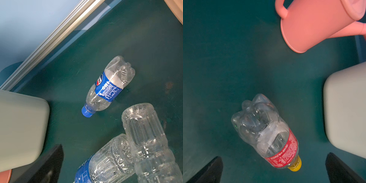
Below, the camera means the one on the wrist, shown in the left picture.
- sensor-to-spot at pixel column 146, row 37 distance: 27 cm
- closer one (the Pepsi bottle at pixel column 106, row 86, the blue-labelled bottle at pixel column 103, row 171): the blue-labelled bottle
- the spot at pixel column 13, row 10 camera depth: 40 cm
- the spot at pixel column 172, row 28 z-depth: 22 cm
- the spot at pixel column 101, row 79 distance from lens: 27 cm
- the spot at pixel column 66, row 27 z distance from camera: 39 cm
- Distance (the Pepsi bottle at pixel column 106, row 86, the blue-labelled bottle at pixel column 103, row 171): 14 cm
